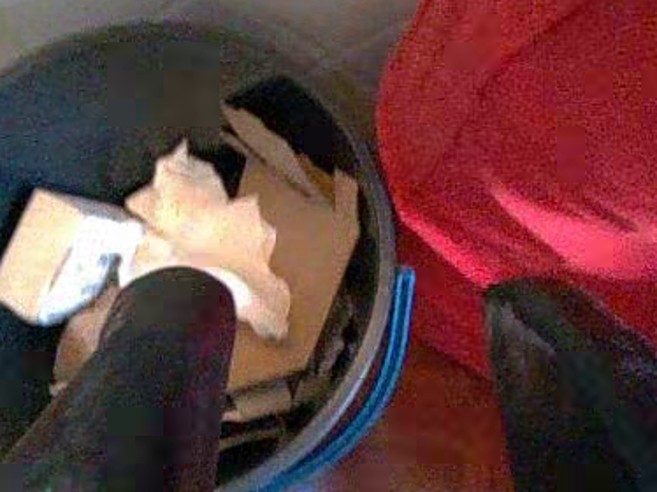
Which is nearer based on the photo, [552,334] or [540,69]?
[552,334]

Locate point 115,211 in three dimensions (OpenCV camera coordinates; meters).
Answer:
(-0.160, -0.026, 0.530)

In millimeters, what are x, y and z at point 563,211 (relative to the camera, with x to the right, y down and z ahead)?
(89, -13, 269)

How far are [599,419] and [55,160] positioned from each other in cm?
47.8

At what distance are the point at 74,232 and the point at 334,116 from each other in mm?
210

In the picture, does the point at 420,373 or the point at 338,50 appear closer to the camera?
the point at 338,50

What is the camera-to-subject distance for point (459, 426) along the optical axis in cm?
64.1

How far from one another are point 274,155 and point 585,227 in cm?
23.9

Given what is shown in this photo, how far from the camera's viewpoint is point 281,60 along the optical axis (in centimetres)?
41.8

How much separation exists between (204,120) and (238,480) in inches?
9.68

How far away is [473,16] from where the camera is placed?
219mm

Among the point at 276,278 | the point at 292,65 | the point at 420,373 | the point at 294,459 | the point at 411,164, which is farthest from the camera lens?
the point at 420,373

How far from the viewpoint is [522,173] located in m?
0.257

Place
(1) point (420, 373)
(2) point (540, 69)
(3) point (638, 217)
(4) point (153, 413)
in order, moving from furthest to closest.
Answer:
(1) point (420, 373), (3) point (638, 217), (2) point (540, 69), (4) point (153, 413)

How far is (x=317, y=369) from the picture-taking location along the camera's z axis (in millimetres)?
451

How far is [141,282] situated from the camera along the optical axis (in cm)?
9.8

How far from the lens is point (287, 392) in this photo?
0.453 m

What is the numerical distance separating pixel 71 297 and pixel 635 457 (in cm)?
47.1

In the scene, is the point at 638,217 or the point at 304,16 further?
the point at 304,16

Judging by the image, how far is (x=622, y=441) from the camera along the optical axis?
0.219 feet

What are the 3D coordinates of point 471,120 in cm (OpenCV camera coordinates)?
(5.1, -4.5, 25.4)

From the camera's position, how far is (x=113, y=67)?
440 mm

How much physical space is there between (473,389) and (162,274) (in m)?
0.584
